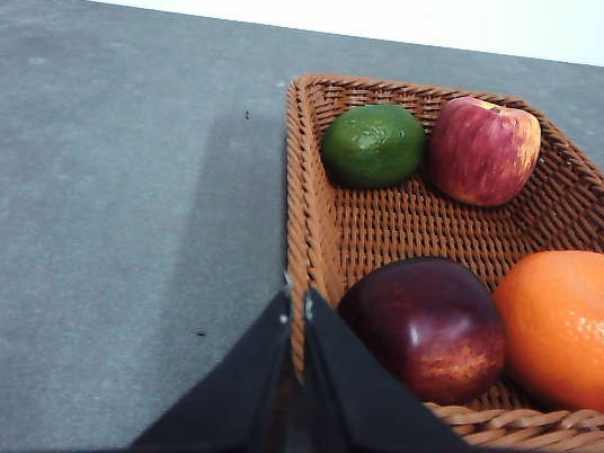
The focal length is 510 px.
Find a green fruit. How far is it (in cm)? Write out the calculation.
Location: (374, 143)
Endpoints: (322, 146), (424, 146)
Size in pixels = 424 - 322 = 102 px
Physical size ~ 7.2 cm
Depth = focal length * physical size / size in pixels = 510 * 7.2 / 102 = 36.0 cm
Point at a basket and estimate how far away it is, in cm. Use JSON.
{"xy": [347, 232], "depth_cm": 32.0}
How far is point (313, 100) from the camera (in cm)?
39.2
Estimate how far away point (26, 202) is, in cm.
32.2
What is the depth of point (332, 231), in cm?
29.9
